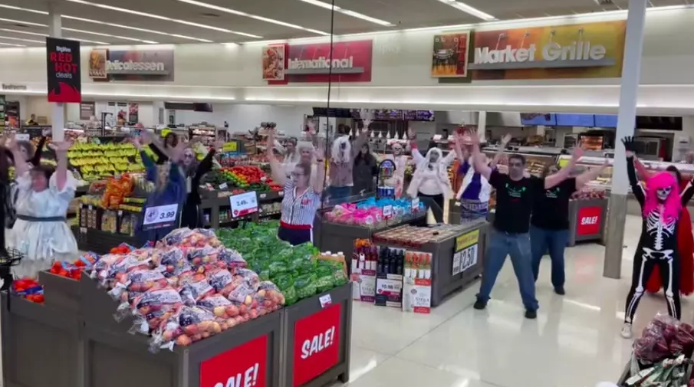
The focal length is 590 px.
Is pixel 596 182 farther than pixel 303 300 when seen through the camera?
Yes

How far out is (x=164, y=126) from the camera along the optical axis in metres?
19.6

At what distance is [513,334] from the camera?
226 inches

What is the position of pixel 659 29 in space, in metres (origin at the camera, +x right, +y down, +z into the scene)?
(6.23, -3.28, 11.76)

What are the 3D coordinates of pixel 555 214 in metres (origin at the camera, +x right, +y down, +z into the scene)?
(2.50, 0.25, 7.05)

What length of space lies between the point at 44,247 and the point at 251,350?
3.11 m

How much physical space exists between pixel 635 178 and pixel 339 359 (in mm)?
3384

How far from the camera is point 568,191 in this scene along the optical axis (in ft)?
22.4

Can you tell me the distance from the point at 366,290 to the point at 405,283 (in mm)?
472

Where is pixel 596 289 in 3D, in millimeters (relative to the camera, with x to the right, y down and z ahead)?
(3179, 1223, 7495)

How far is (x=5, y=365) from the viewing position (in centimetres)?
392

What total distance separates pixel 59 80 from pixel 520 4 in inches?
391

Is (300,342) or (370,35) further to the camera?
(370,35)

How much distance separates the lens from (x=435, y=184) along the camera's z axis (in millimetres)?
9061

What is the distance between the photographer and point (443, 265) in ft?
21.9

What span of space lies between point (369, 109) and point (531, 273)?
10786 mm

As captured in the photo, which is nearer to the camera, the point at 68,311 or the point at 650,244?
the point at 68,311

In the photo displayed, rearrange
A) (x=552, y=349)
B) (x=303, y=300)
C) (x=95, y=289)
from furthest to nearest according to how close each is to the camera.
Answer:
(x=552, y=349) → (x=303, y=300) → (x=95, y=289)

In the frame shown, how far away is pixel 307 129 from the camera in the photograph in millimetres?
15535

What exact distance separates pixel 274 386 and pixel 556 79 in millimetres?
11251

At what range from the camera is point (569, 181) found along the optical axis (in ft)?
22.3

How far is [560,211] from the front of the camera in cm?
704

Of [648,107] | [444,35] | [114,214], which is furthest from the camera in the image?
[444,35]
